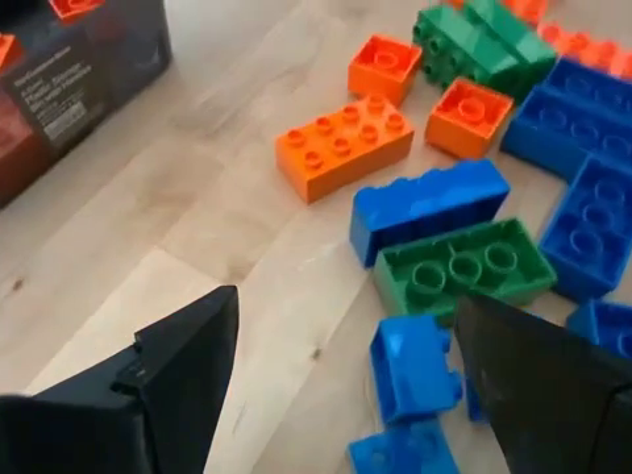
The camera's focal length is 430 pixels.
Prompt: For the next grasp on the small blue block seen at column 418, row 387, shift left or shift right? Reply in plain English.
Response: The answer is right.

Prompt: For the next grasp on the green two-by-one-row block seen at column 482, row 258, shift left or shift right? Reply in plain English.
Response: The answer is right.

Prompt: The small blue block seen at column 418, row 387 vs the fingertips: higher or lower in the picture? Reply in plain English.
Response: The small blue block seen at column 418, row 387 is lower in the picture.

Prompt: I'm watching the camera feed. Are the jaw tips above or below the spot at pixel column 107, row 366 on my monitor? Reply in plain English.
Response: In the shot, the jaw tips are above the spot at pixel column 107, row 366.

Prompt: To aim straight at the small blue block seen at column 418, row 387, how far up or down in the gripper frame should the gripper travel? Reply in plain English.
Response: A correction of 3.8 cm down.

